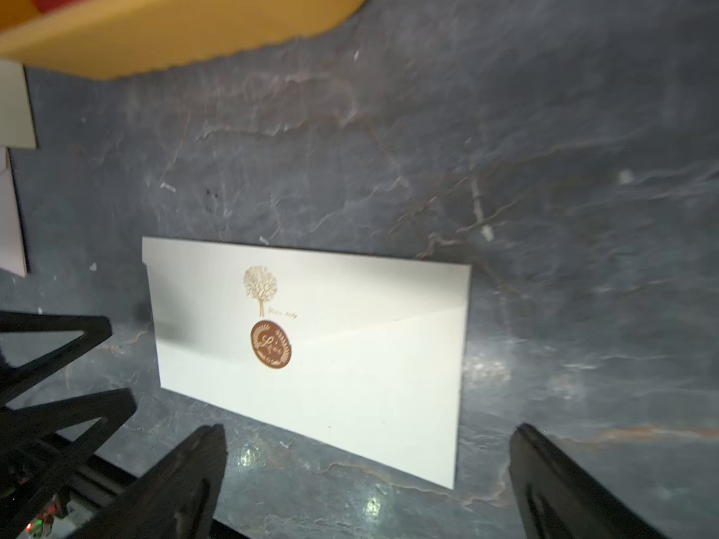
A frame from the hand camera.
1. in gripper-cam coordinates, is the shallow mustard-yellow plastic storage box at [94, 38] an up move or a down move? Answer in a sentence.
Going by the hand-eye camera, the hand must shift toward the shallow mustard-yellow plastic storage box at [94, 38] up.
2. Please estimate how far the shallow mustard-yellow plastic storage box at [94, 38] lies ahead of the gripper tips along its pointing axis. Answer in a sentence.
For the fingertips to be even with the shallow mustard-yellow plastic storage box at [94, 38], the arm must advance 8.1cm.
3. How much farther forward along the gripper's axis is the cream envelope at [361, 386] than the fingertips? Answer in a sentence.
The remaining forward travel before the fingers are even with the cream envelope at [361, 386] is 6.0cm.
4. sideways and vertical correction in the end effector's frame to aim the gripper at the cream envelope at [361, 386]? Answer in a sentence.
Aligning the claw with the cream envelope at [361, 386] in gripper coordinates takes 0.4cm left and 4.2cm down.
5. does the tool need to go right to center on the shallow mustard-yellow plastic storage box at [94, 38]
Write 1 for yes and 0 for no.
0
